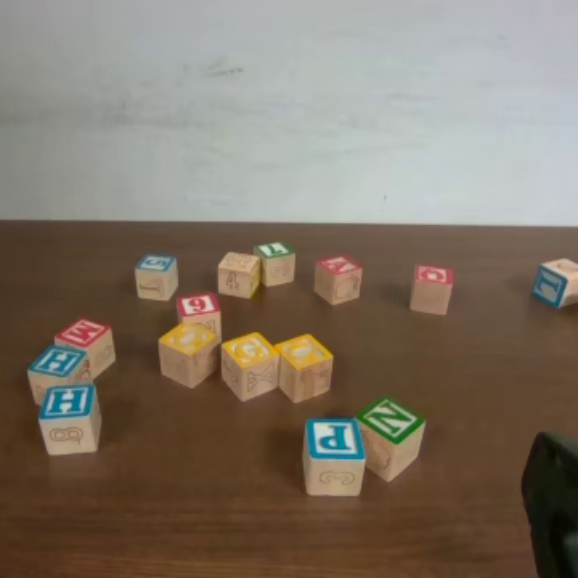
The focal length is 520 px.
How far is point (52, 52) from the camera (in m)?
0.54
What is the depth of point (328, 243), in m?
0.58
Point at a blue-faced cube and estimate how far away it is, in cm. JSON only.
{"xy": [68, 416], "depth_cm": 30.3}
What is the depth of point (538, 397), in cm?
35.9
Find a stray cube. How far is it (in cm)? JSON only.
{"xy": [333, 448], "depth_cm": 28.2}
